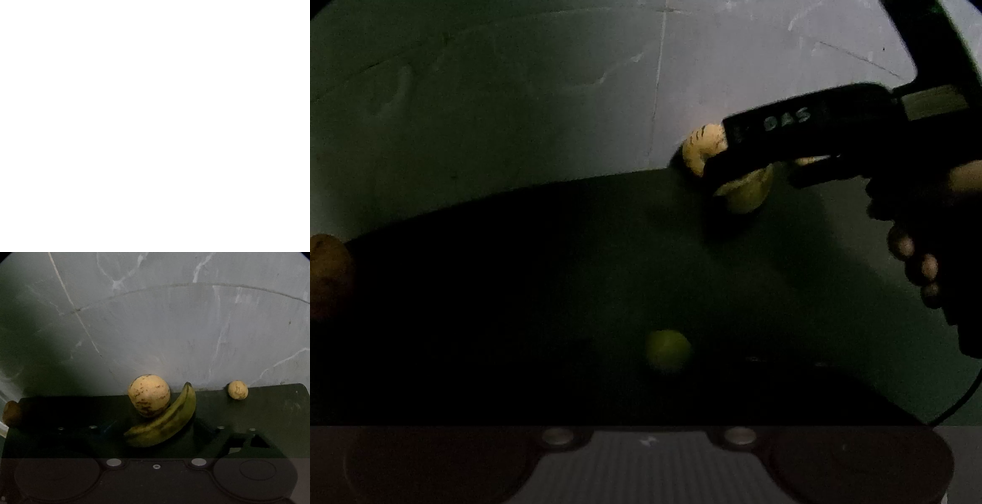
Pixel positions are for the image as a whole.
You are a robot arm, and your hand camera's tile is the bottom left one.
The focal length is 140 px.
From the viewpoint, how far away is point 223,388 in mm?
213

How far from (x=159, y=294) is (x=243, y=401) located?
188 millimetres

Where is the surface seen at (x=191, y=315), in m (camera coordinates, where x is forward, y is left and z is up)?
(0.134, -0.035, 0.072)

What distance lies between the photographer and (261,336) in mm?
139

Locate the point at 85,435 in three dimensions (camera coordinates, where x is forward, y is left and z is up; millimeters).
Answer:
(80, 46, -32)

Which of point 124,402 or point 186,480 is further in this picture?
point 124,402

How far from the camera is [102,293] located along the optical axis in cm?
11.9

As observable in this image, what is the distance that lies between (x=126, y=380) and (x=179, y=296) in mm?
140

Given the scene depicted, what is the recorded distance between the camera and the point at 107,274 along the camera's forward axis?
104 millimetres

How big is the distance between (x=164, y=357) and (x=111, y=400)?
0.121m

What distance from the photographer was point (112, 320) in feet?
0.468

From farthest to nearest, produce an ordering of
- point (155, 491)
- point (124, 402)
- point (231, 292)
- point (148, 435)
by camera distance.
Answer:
1. point (124, 402)
2. point (148, 435)
3. point (231, 292)
4. point (155, 491)

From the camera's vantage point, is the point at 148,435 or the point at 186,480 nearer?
the point at 186,480

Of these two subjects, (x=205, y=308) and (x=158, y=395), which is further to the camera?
(x=158, y=395)

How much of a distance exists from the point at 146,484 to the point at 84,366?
0.648ft

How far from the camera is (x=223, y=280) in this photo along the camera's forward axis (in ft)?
0.330

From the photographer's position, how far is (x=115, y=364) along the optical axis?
191mm

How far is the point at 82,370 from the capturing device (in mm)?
202

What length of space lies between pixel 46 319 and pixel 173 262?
16.7 centimetres

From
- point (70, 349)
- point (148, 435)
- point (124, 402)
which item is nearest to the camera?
point (148, 435)

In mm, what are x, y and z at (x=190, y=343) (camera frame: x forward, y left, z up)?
(159, -38, 48)

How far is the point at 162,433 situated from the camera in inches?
5.98

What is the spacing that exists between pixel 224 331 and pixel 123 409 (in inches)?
7.10
